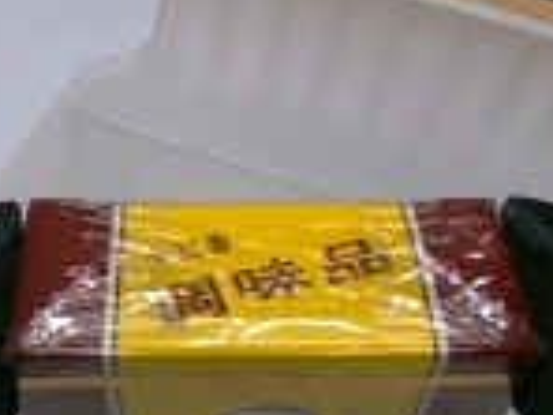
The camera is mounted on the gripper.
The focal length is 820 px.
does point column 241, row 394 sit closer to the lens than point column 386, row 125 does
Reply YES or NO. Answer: YES
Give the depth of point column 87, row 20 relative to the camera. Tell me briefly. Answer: Looks like 31.2cm.
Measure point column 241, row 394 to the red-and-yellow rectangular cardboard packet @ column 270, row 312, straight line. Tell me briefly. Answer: Close to 0.9cm.
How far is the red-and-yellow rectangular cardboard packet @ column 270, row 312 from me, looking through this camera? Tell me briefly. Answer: About 8.6cm from the camera.
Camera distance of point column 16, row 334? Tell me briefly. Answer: The depth is 8.2cm.
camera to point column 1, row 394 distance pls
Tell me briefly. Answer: Approximately 8.2cm.
